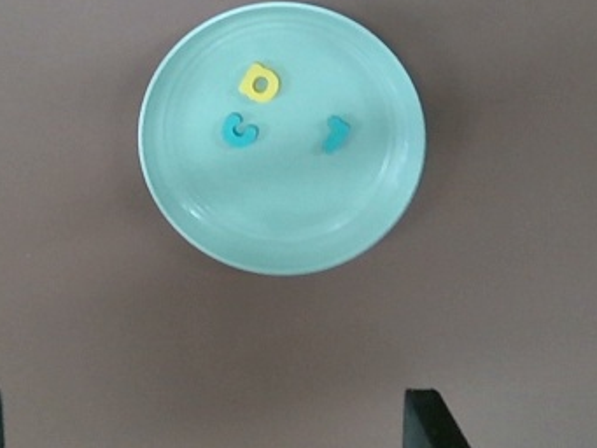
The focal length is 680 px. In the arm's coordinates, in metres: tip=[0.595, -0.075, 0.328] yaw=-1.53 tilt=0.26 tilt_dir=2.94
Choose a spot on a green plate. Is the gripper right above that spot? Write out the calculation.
Green plate: pixel (291, 182)
Where the gripper would land: (263, 80)
Error right in the picture ≈ 0.021 m
Error up in the picture ≈ -0.077 m
Picture right, in the arm's axes = (cos(yaw), sin(yaw)) = (cos(-1.53), sin(-1.53)) = (0.041, -0.999)
Picture up, in the arm's axes = (-sin(yaw), cos(yaw)) = (0.999, 0.041)
Move = error right × picture right + error up × picture up = 0.021 × (0.041, -0.999) + (-0.077) × (0.999, 0.041) = (-0.076, -0.024) m
Target = tip + move = (0.595, -0.075) + (-0.076, -0.024) = (0.519, -0.099) m
Distance to move = √((-0.076)² + (-0.024)²) = 0.080 m
Lined up (within 0.02 m)? 0.080 ≥ 0.02, so no
